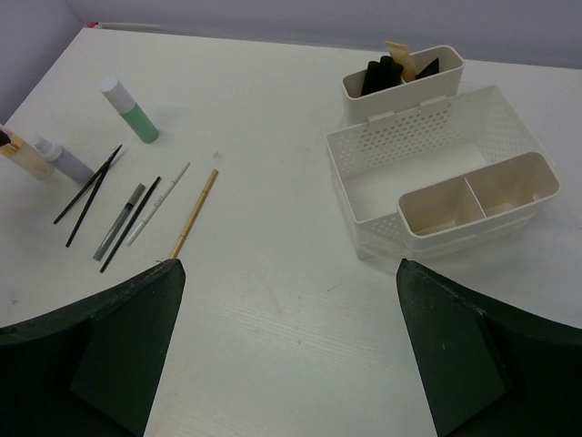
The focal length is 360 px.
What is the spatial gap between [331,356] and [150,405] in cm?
30.1

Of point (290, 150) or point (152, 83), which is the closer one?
point (290, 150)

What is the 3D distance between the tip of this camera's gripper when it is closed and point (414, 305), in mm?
51

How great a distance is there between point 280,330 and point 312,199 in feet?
0.571

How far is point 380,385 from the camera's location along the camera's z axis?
1.206 ft

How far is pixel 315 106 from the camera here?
559mm

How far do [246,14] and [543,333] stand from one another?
715mm

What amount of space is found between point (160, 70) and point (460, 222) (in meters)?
0.594

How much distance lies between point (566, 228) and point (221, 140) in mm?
470

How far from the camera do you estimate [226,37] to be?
0.713 metres

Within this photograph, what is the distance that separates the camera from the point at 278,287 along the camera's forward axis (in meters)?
0.437

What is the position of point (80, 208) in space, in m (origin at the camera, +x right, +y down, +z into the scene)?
(-0.325, -0.014, 0.557)

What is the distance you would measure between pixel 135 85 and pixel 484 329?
72.8cm

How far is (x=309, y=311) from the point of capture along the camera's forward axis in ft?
1.367

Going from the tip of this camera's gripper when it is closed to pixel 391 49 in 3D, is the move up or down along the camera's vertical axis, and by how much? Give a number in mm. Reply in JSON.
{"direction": "up", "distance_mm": 197}

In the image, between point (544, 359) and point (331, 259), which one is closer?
point (544, 359)

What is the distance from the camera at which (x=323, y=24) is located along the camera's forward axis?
0.615 meters

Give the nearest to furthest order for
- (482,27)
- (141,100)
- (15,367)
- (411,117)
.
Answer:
(15,367)
(411,117)
(482,27)
(141,100)

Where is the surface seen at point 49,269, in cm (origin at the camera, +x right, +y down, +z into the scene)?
(-34.6, 7.6, 51.4)

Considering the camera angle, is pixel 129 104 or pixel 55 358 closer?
pixel 55 358

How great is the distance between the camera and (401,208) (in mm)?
327

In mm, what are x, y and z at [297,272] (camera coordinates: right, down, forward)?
(12, 68, 441)

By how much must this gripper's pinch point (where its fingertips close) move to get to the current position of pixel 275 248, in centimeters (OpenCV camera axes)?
(-1.7, 1.9, 31.3)

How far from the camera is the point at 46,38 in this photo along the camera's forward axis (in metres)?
0.760

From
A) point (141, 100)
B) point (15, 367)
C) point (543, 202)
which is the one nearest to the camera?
point (15, 367)

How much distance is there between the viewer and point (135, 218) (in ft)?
1.725

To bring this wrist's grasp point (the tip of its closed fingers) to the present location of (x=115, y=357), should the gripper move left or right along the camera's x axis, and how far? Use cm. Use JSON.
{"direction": "left", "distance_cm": 4.5}
